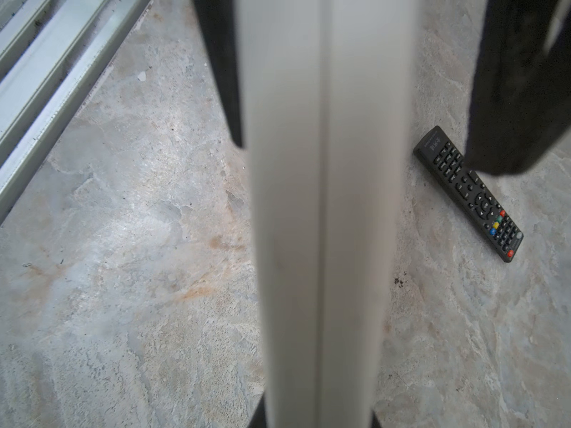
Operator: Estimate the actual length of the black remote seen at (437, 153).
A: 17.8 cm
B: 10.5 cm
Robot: A
